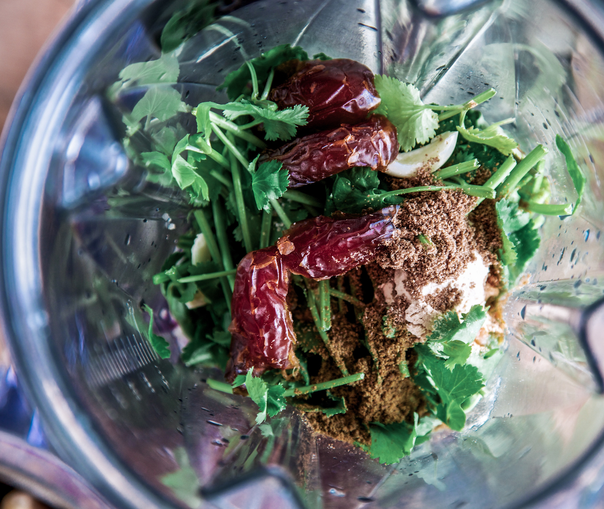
| camera range to the cilantro sprig at (414, 110) (millimeters) | 213 |
| the garlic clove at (424, 156) depth (millimeters) | 224 |
| range to the point at (488, 233) (millimeters) | 224 |
